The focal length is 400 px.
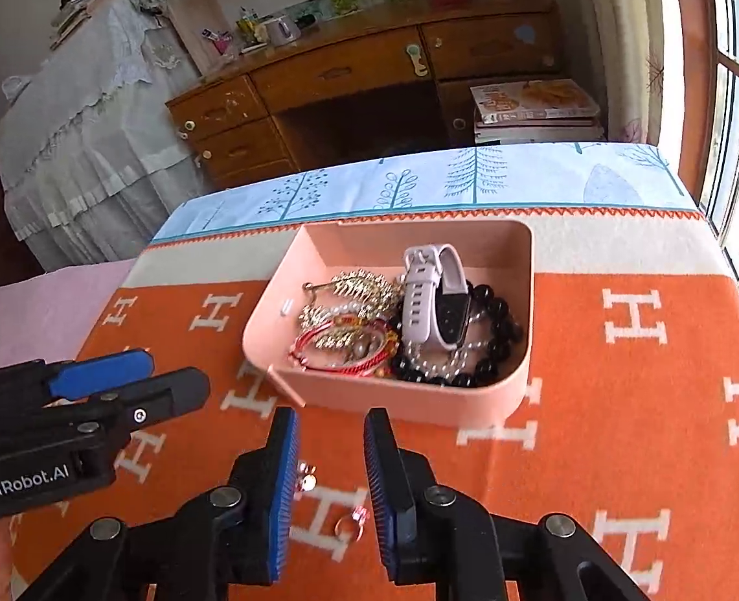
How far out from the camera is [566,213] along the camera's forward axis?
0.32 m

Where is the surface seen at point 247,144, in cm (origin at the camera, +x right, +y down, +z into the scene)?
(-40.8, -54.7, 126.9)

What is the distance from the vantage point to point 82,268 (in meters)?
0.94

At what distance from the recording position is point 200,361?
1.087ft

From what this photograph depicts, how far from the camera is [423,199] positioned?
392mm

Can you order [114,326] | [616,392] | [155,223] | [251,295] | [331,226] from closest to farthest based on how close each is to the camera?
[616,392] → [331,226] → [251,295] → [114,326] → [155,223]

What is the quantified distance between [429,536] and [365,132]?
1526mm

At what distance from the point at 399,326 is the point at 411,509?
0.20 metres

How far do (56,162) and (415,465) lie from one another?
2114 mm

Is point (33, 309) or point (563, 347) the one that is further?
point (33, 309)

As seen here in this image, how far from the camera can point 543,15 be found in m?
0.76

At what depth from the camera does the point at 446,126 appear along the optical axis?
1.08 meters

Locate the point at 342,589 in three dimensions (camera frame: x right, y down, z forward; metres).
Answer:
(-0.010, 0.159, 0.180)

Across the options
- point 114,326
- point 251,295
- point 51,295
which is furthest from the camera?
point 51,295

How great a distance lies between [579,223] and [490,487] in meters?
0.23

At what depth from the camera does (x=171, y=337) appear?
0.37 m

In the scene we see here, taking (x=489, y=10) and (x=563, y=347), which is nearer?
(x=563, y=347)

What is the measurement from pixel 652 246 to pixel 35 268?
3468mm

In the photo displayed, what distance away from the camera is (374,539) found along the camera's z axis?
19.7 cm

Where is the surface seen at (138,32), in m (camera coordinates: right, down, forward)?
(-0.834, -1.047, 1.080)

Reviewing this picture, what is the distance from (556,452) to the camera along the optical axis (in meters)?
0.20

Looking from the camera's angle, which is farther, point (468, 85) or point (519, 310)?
point (468, 85)

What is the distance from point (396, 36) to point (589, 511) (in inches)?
42.94
